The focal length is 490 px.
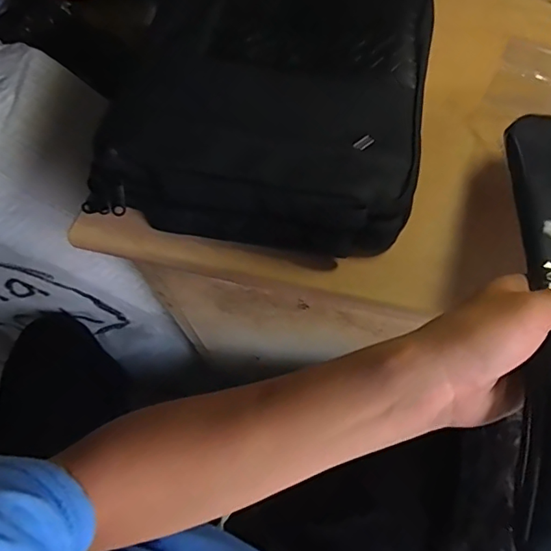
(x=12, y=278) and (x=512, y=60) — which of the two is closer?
(x=512, y=60)

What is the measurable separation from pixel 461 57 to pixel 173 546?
1.764ft

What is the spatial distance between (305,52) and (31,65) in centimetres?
43.0

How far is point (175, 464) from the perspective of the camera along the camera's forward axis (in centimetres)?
30.2

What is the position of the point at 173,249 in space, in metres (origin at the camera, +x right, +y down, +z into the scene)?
(-0.083, -0.024, 0.428)

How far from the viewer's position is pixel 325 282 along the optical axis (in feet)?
1.33

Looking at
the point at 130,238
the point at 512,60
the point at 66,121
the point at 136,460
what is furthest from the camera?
the point at 66,121

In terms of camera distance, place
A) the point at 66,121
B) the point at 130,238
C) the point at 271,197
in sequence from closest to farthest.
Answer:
1. the point at 271,197
2. the point at 130,238
3. the point at 66,121

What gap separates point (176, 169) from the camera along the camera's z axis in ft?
1.28

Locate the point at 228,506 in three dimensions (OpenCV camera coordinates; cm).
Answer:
(-2.5, 13.4, 31.4)

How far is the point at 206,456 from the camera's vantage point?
29.8cm

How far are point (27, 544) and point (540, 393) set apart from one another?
0.845 ft

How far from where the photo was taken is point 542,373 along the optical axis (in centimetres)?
24.5

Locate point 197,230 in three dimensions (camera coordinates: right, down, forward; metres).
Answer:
(-0.061, -0.038, 0.407)

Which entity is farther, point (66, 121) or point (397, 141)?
point (66, 121)

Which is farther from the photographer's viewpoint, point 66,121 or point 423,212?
point 66,121

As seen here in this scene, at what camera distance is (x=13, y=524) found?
26.1cm

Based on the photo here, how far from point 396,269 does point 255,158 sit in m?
0.15

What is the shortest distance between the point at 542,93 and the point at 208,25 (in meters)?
0.35

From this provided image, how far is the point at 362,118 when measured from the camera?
41.4cm

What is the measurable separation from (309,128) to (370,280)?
141 mm

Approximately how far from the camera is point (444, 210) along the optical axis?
413 millimetres

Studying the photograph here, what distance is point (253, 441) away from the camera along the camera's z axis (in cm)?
29.1
